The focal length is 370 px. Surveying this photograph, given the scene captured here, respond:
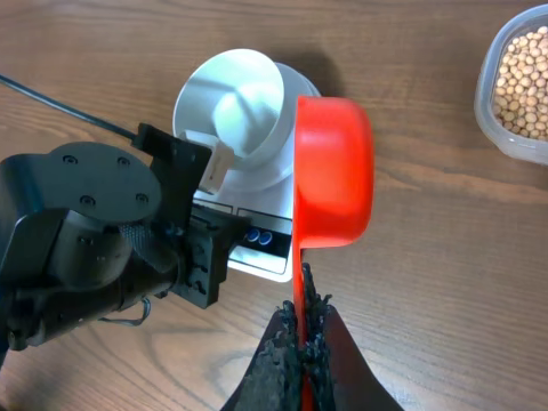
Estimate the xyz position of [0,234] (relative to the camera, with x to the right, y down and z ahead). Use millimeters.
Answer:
(-124, 13, 174)

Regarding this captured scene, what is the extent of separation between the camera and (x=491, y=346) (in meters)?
0.286

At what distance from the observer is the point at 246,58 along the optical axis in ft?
1.173

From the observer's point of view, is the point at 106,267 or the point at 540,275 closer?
the point at 106,267

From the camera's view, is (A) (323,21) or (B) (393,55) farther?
(A) (323,21)

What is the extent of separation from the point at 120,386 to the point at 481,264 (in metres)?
0.406

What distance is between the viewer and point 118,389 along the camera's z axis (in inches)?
17.06

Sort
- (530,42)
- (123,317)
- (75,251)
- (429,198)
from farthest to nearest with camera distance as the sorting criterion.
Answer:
(123,317), (429,198), (530,42), (75,251)

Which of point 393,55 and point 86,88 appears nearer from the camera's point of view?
point 393,55

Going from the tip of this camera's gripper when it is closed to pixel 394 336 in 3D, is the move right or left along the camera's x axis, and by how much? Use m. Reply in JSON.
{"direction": "right", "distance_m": 0.101}

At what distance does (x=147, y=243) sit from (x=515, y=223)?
286 millimetres

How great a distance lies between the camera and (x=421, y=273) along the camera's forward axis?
0.321m

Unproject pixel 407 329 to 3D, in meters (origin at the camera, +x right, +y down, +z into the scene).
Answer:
(0.116, 0.108, 0.316)

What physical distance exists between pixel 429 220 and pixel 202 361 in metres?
0.272

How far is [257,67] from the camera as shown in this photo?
36.0cm

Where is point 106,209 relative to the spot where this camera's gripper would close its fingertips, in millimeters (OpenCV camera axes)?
(-85, -32, 87)

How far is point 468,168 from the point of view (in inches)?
12.67

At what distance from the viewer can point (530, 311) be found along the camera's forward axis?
280 mm

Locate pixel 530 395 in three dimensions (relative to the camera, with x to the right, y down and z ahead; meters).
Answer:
(0.195, 0.145, 0.269)

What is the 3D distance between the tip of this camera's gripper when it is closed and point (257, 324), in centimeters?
29.6

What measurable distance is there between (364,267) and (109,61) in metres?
0.490

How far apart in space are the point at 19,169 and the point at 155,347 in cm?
30.7

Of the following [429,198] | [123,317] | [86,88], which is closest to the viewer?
[429,198]

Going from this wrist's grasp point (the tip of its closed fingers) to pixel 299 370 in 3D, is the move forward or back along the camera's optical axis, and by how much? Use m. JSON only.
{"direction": "back", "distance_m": 0.026}

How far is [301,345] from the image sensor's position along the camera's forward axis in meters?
0.078

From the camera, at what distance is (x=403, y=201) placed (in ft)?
1.117

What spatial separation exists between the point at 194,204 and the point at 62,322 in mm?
136
